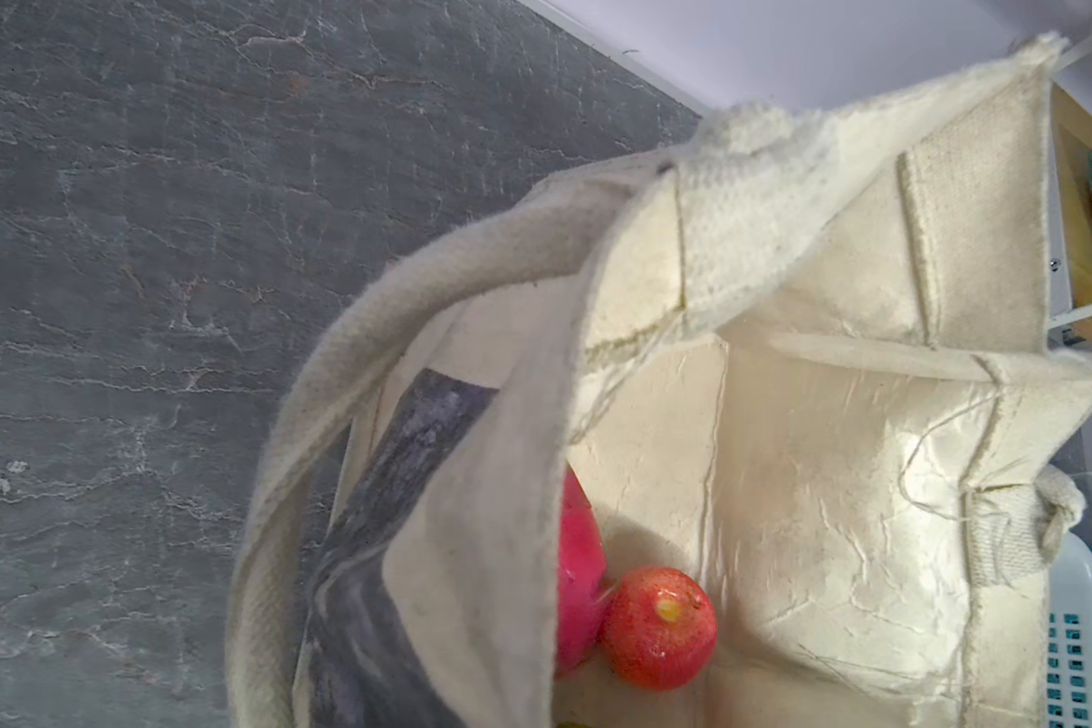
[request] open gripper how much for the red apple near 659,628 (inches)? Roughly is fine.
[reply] 2
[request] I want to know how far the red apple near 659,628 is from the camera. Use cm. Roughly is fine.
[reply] 31
